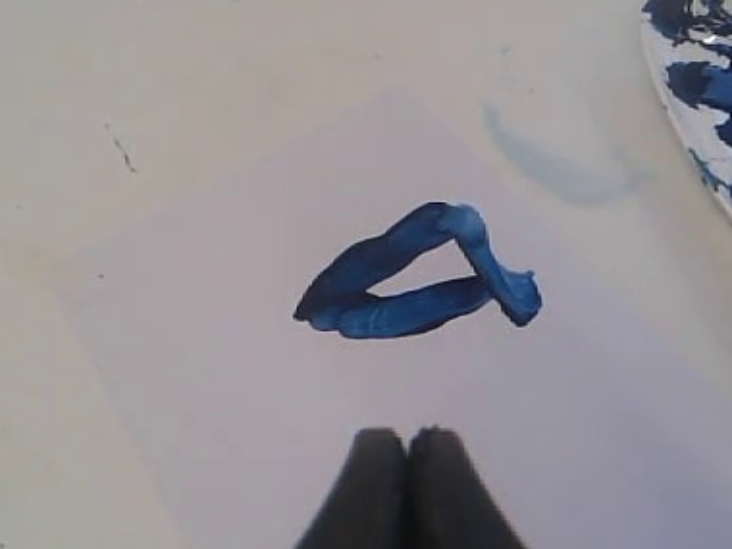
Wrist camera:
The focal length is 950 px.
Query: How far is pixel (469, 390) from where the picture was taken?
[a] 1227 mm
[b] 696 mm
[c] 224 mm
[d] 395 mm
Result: d
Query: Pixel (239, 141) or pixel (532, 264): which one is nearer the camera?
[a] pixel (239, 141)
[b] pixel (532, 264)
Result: b
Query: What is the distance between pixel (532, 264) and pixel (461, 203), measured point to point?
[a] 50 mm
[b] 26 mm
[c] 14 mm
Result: a
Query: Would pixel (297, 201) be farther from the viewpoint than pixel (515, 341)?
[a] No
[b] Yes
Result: b
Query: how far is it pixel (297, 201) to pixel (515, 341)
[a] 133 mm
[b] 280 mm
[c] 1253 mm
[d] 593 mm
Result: a
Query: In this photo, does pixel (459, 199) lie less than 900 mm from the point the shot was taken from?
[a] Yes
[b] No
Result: a
